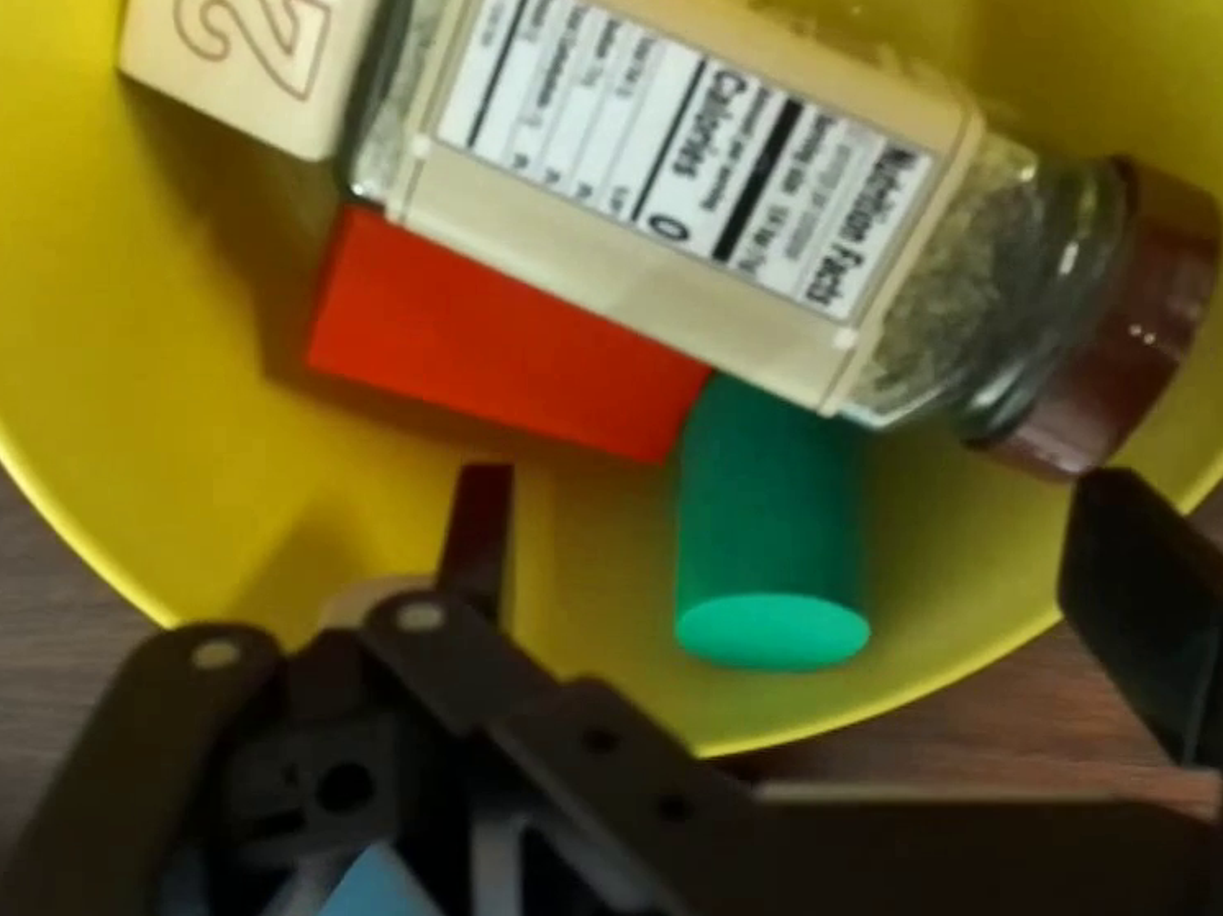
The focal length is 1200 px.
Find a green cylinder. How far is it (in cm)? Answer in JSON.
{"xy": [768, 520], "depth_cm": 18.0}
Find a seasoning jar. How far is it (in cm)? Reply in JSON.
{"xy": [653, 148], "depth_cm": 15.0}
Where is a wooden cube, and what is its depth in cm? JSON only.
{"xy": [235, 12], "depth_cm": 15.3}
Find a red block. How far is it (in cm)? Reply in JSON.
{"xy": [497, 338], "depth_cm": 18.6}
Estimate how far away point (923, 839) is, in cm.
9.1
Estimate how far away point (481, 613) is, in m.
0.125
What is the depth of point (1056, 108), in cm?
19.2
